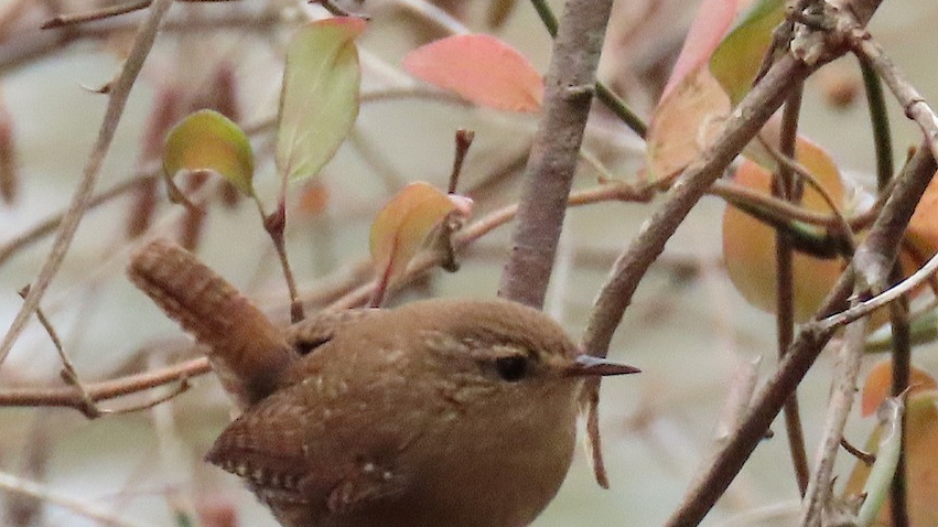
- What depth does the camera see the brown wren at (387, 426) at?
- Close to 469 millimetres.
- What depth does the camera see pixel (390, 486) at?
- Close to 459 millimetres.
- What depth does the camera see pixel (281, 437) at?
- Close to 491 millimetres.
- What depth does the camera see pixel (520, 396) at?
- Close to 455 millimetres.
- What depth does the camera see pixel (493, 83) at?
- Close to 425 millimetres.
